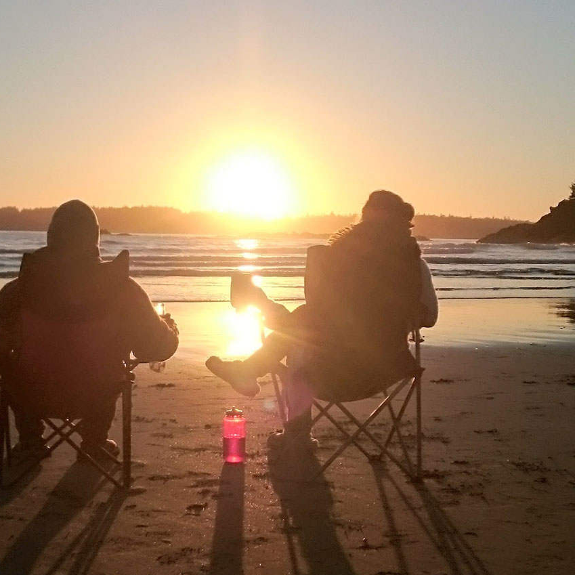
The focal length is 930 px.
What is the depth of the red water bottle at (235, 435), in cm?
566.8
